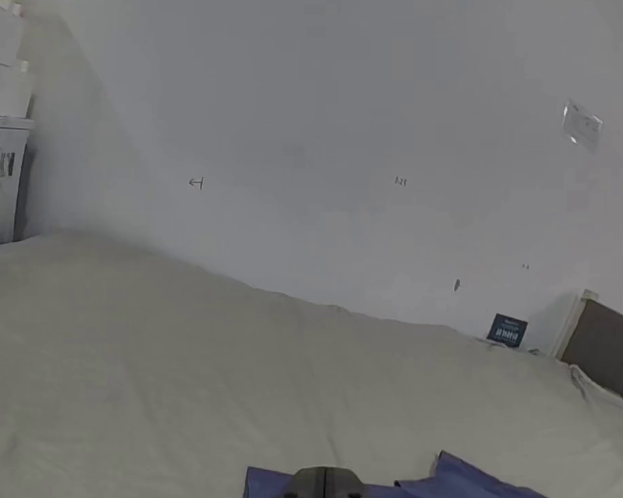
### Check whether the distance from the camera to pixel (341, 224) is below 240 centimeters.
yes

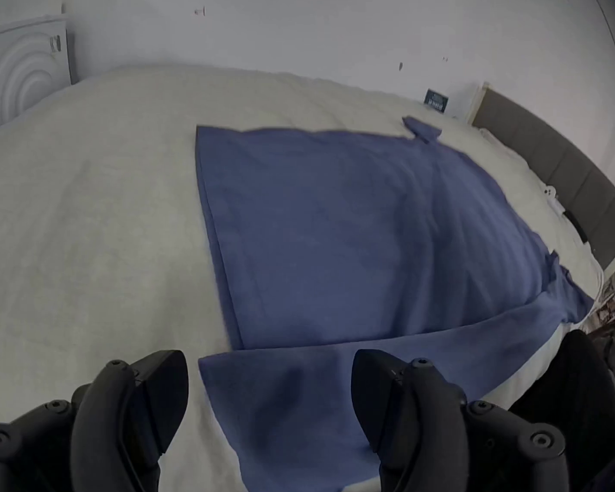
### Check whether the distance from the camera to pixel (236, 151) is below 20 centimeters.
no

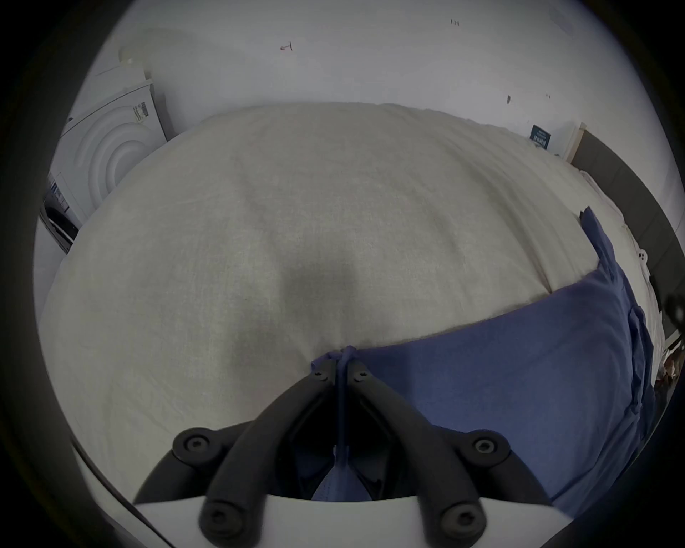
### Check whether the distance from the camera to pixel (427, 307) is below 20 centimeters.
yes

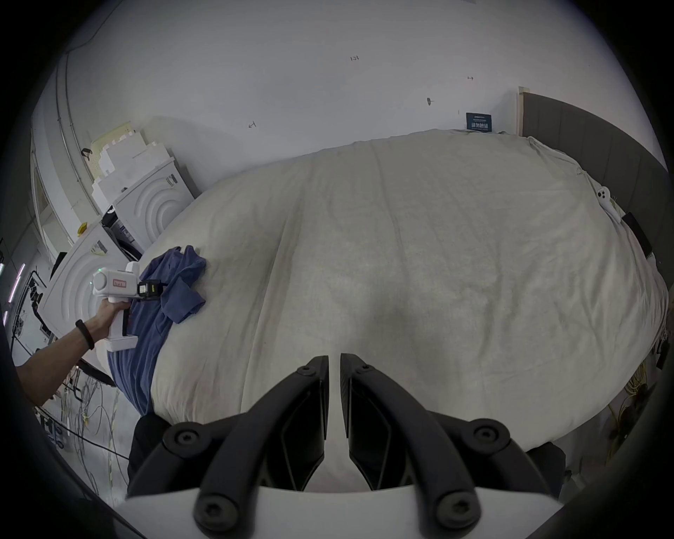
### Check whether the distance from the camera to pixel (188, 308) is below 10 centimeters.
no

